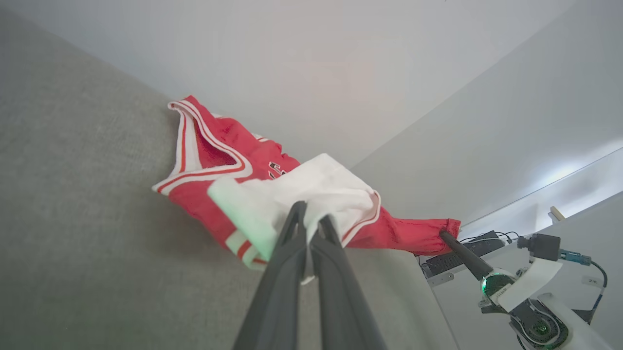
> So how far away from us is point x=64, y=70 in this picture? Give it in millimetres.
217 millimetres
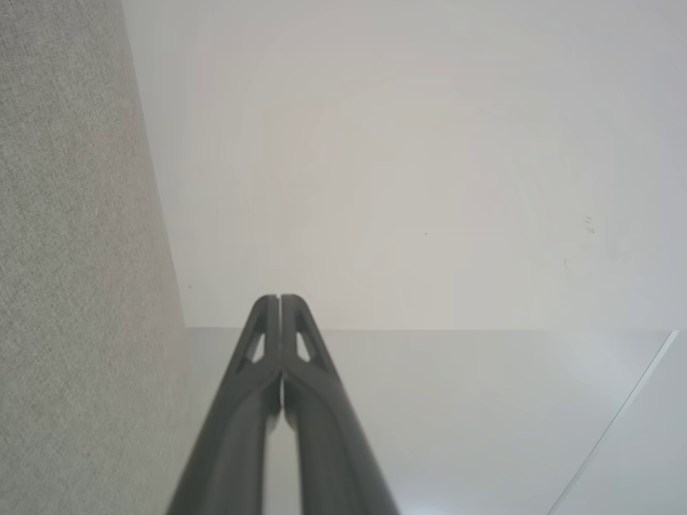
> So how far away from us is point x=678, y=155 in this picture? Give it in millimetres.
585 millimetres
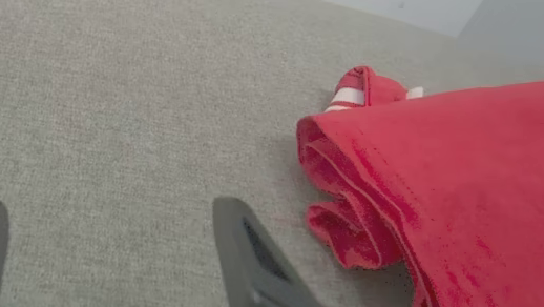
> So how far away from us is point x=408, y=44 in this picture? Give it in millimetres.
416 millimetres
